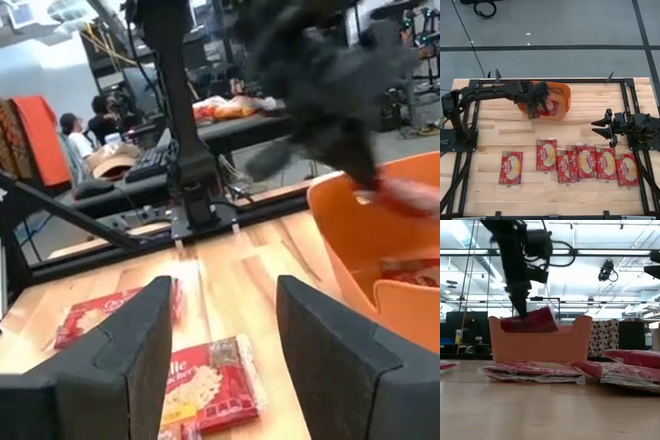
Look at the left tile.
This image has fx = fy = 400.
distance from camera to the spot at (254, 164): 13.4 inches.
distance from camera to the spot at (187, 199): 28.2 inches.
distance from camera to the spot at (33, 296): 26.0 inches.
